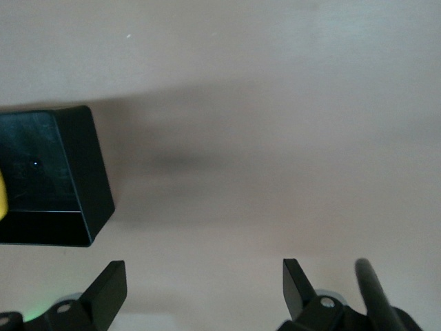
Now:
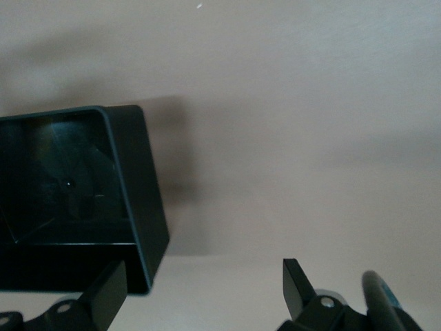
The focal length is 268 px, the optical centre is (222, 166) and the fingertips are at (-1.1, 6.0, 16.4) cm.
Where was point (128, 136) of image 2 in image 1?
[74, 130]
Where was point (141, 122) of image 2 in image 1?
[88, 118]
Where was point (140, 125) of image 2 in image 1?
[87, 121]
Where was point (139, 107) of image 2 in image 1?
[86, 107]
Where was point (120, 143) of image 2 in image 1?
[67, 135]
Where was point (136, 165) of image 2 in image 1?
[82, 152]
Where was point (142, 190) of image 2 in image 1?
[87, 171]
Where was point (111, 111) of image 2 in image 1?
[59, 113]
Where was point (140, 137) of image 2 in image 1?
[87, 130]
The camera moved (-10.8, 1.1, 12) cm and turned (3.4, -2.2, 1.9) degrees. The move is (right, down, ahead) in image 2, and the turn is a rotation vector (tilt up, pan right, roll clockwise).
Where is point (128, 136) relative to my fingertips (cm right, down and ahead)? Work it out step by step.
In image 1: (74, 130)
Lens distortion: small
Without the rotation = (74, 130) rotated by (-3.4, 2.2, -1.9) degrees = (87, 151)
Parallax in x = 87 - 128 = -41 px
Pixels from centre = 87 - 222 = -135 px
Depth = (focal length × move right - pixels from centre × move ahead) / parallax = (268 × (-10.8) - (-135) × 12) / (-41) = (-2894.4 - (-1620)) / (-41) = -1274.4 / (-41) = 31.1 cm
Right of the camera = (x - centre x) × depth / focal length = (128 - 222) × 31.1 / 268 = -10.9 cm
Down from the camera = (y - centre y) × depth / focal length = (136 - 166) × 31.1 / 268 = -3.5 cm
From the fingertips = (right, down, depth) - fingertips = (-10.9, -3.5, 31.1) - (-1.1, 6.0, 16.4) = (-9.8, -9.5, 14.7) cm
Between the fingers? no
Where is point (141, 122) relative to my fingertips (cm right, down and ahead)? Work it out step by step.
In image 1: (88, 118)
Lens distortion: small
Without the rotation = (88, 118) rotated by (-3.4, 2.2, -1.9) degrees = (100, 139)
Parallax in x = 100 - 141 = -41 px
Pixels from centre = 100 - 222 = -122 px
Depth = (focal length × move right - pixels from centre × move ahead) / parallax = (268 × (-10.8) - (-122) × 12) / (-41) = (-2894.4 - (-1464)) / (-41) = -1430.4 / (-41) = 34.9 cm
Right of the camera = (x - centre x) × depth / focal length = (141 - 222) × 34.9 / 268 = -10.5 cm
Down from the camera = (y - centre y) × depth / focal length = (122 - 166) × 34.9 / 268 = -5.7 cm
From the fingertips = (right, down, depth) - fingertips = (-10.5, -5.7, 34.9) - (-1.1, 6.0, 16.4) = (-9.4, -11.7, 18.5) cm
Between the fingers? no
